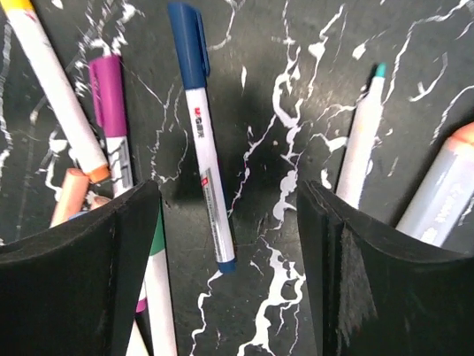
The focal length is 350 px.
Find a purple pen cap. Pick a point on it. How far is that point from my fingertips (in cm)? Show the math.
Where the fingertips would meet: pixel (227, 186), depth ≈ 14.9 cm
Purple pen cap: pixel (105, 70), depth ≈ 17.0 cm
Forward = object depth - fingertip depth = 17.0 - 14.9 = 2.1 cm
Right of the fingertips ≈ -6.1 cm
Down from the fingertips ≈ -5.4 cm
Total distance = √(forward² + right² + down²) = √(2.1² + (-6.1)² + (-5.4)²) = 8.4 cm
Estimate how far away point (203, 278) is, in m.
0.20
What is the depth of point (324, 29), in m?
0.17
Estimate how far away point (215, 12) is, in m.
0.17
